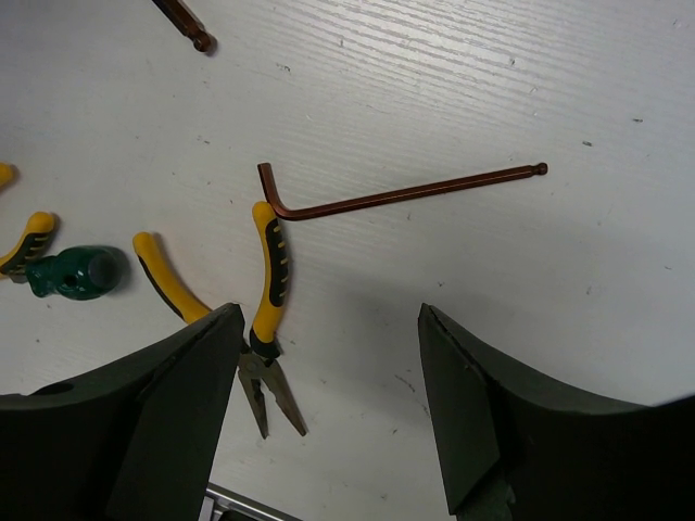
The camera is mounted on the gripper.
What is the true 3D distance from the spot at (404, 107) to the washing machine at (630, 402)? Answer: Washing machine not found
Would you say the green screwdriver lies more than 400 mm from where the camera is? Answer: No
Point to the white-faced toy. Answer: Can't see any white-faced toy
